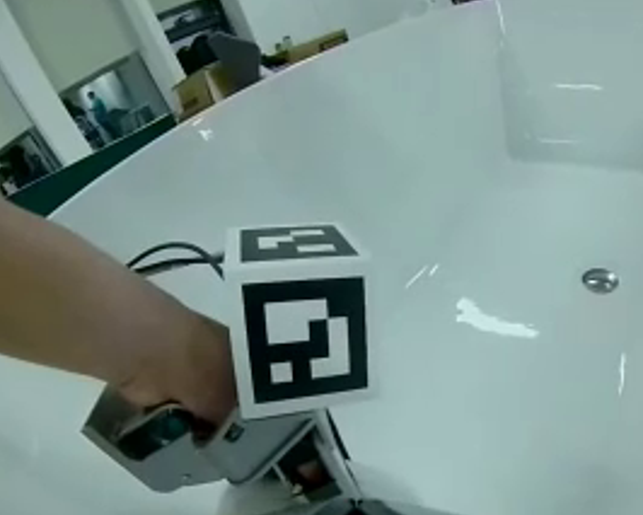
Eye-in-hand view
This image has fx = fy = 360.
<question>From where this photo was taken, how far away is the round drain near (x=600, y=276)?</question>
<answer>21.3 inches</answer>
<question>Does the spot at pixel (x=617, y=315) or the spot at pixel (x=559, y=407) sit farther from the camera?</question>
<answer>the spot at pixel (x=617, y=315)</answer>
